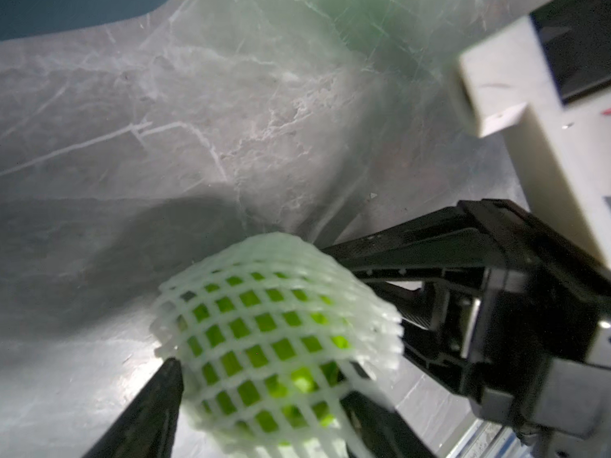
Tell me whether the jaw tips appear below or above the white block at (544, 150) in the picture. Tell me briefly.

The jaw tips appear below the white block at (544, 150) in the picture.

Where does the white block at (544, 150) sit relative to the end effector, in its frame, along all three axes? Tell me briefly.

Shift 10.1 cm to the right, 6.5 cm up and 3.5 cm forward.

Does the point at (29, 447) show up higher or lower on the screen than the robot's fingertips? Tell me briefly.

In the photo, the point at (29, 447) appears lower than the robot's fingertips.

